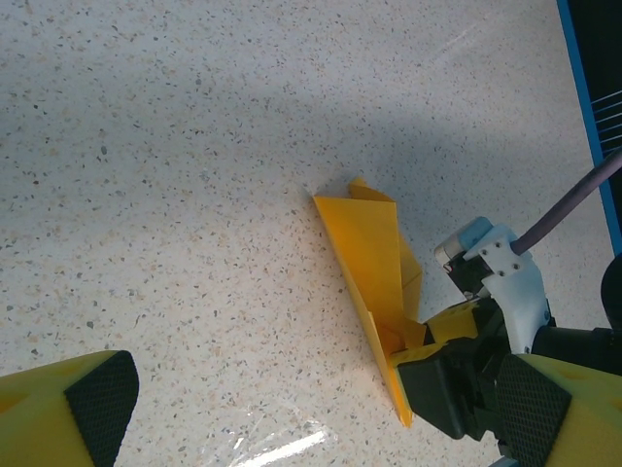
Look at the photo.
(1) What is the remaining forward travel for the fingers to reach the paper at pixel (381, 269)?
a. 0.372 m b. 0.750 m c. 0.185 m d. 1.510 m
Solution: c. 0.185 m
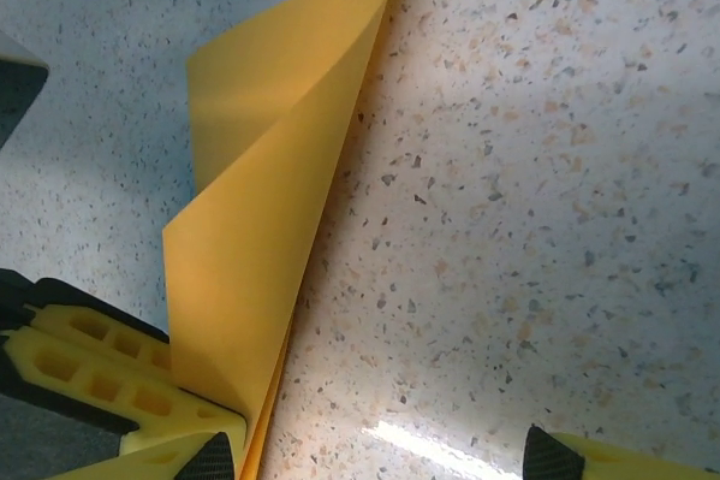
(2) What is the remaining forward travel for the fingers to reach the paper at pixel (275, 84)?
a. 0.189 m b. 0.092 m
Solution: b. 0.092 m
